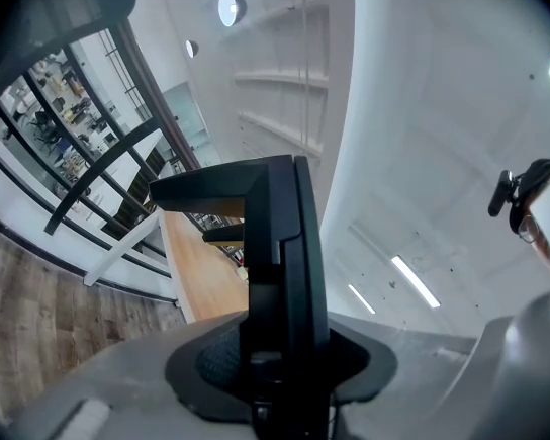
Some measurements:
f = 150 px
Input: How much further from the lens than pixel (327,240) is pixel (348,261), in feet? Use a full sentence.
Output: The additional distance from the camera to pixel (348,261), beyond pixel (327,240), is 4.1 feet.
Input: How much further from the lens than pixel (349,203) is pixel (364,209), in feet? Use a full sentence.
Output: The additional distance from the camera to pixel (364,209), beyond pixel (349,203), is 1.6 feet.
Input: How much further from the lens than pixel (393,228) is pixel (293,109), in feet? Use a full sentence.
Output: The additional distance from the camera to pixel (293,109), beyond pixel (393,228), is 2.1 feet.
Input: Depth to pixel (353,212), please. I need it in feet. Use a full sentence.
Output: The estimated depth of pixel (353,212) from the camera is 11.0 feet.
